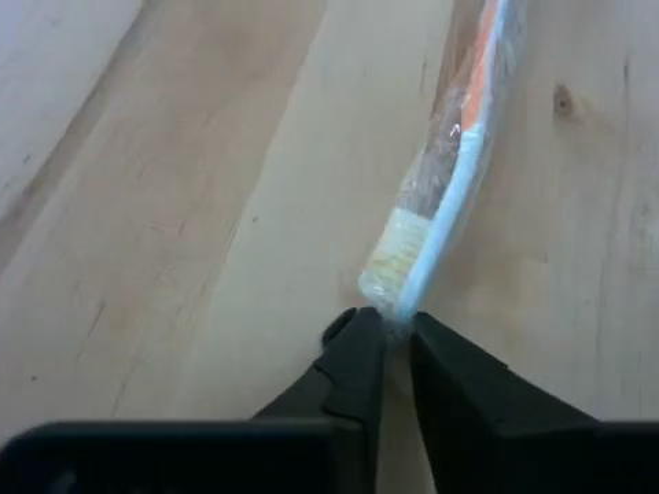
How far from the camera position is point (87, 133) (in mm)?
117

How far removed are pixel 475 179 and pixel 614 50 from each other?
107 mm

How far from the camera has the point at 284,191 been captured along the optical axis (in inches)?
4.75

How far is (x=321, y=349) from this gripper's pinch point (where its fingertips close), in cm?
1.9

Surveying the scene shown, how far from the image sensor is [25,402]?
0.091 m

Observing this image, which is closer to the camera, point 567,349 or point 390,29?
point 567,349

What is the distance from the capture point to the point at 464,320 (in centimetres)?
11.5

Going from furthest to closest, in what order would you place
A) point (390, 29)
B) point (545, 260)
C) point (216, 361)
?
point (390, 29), point (545, 260), point (216, 361)

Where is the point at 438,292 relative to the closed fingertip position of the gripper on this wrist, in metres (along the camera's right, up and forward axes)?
(0.013, 0.008, 0.008)

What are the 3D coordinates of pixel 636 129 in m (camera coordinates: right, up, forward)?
(0.114, 0.044, 0.158)

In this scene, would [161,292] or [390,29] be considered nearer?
[161,292]

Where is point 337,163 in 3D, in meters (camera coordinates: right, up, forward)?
(0.002, 0.024, 0.127)

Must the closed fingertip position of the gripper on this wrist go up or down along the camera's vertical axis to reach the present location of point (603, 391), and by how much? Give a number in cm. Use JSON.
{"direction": "down", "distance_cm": 1.9}

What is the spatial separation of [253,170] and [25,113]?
0.058 metres

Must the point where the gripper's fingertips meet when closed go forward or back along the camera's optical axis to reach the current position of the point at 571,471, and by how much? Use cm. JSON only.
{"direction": "back", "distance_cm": 6.9}

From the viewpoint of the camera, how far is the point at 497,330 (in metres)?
0.116

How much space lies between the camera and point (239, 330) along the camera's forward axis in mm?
104

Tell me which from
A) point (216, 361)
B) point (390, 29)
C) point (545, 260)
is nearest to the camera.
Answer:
point (216, 361)

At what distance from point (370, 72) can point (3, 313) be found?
0.118 meters

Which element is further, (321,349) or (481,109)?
(481,109)

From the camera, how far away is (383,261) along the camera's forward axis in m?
0.115

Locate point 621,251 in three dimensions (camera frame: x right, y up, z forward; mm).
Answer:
(92, -1, 134)

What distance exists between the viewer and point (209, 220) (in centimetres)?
11.3

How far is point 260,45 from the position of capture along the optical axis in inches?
5.49

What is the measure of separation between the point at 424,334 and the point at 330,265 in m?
0.033

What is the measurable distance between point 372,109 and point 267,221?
5.2 cm

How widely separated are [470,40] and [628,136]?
6.8 cm
